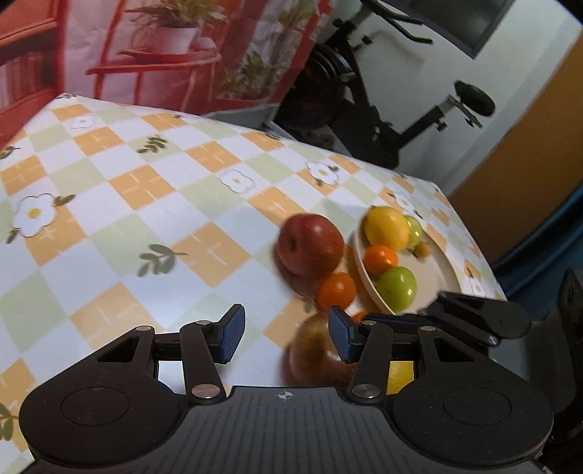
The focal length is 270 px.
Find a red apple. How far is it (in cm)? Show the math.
Location: (310, 244)
Edges: (279, 236), (342, 255)
Size in pixels = √((342 − 279)² + (255 − 236)²) = 66 px
Real size ≈ 6.1 cm
Depth = focal length × real size ÷ size in pixels = 270 × 6.1 ÷ 66 = 25.0 cm
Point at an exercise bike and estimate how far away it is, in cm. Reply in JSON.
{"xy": [316, 103], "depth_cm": 123.5}
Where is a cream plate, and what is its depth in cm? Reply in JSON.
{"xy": [434, 274], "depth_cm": 37.1}
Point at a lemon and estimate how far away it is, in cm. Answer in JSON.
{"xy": [387, 228], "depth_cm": 30.7}
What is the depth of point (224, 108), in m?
0.97
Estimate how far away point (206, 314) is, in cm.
21.0
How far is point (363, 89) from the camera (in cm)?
109.8
